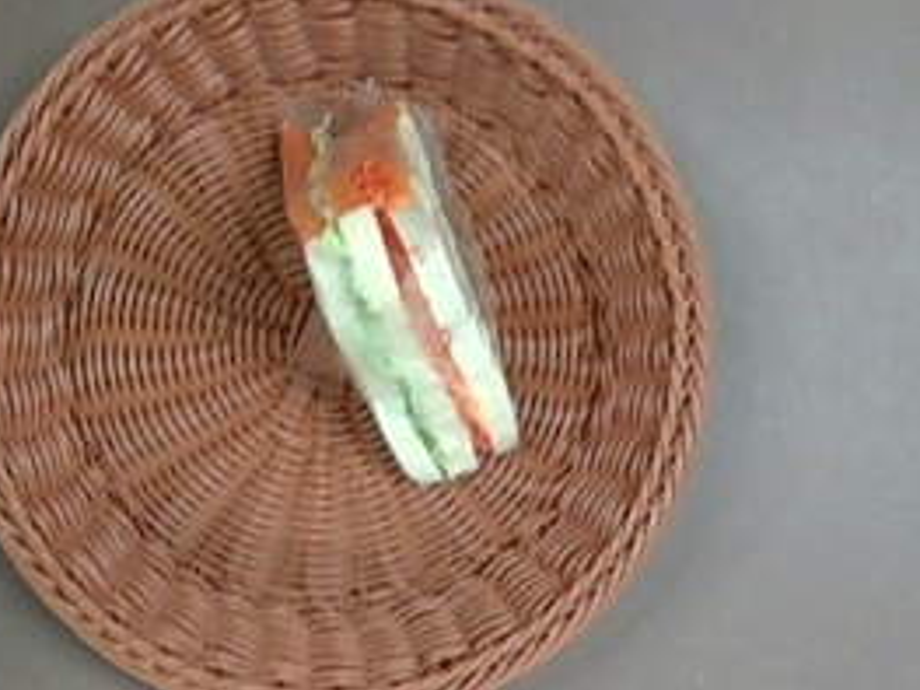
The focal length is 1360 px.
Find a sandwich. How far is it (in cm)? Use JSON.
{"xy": [397, 288], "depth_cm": 45.1}
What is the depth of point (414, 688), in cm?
53.0
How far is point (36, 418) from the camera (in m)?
0.54
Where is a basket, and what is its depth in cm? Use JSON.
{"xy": [113, 359], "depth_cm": 54.9}
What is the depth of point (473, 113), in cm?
54.5
